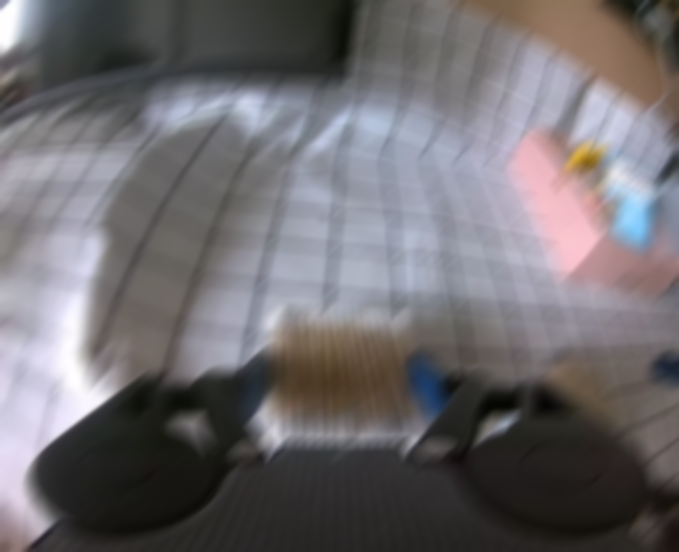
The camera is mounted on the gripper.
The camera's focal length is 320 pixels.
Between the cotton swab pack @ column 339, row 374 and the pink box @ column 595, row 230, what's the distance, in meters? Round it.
0.25 m
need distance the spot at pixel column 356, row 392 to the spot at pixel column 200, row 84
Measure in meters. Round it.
0.37 m
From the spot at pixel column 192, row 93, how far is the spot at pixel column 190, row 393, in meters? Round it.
0.36 m
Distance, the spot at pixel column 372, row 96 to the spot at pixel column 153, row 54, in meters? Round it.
0.23 m
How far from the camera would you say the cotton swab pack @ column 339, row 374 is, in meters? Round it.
0.14 m
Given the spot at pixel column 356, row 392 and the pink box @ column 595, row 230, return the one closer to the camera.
The spot at pixel column 356, row 392
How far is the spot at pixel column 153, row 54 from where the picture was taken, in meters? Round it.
0.20 m
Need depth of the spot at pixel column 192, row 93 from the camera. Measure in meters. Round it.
0.30 m
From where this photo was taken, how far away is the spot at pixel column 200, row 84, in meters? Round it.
0.29 m
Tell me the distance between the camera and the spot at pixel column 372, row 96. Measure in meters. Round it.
0.30 m
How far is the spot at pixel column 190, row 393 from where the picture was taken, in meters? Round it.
0.08 m
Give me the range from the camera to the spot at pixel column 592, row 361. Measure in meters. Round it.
0.22 m
